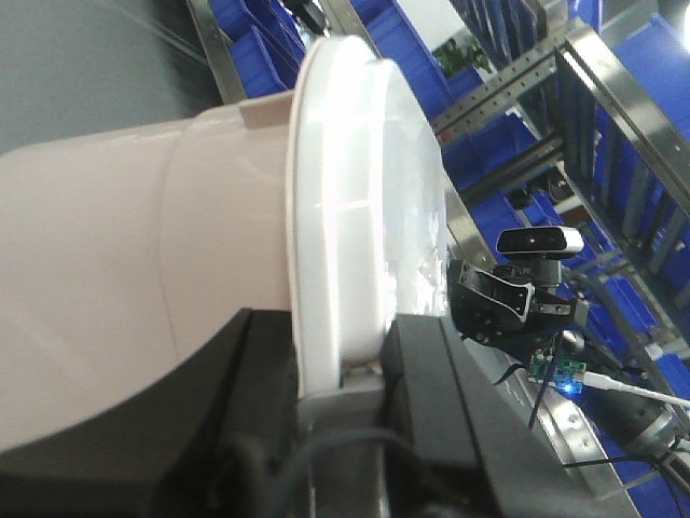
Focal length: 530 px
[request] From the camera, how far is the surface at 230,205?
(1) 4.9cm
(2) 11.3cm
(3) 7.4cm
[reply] 2
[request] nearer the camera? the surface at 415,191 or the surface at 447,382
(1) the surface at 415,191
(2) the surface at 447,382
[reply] 2
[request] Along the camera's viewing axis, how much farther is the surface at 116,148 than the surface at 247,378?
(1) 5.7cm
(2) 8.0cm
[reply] 1
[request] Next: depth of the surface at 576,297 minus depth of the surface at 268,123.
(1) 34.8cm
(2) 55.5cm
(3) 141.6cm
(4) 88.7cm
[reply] 1
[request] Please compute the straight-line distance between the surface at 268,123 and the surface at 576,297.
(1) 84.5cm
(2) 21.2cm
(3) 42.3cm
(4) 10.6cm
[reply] 3
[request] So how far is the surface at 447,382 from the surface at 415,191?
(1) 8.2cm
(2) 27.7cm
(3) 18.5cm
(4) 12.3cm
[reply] 1
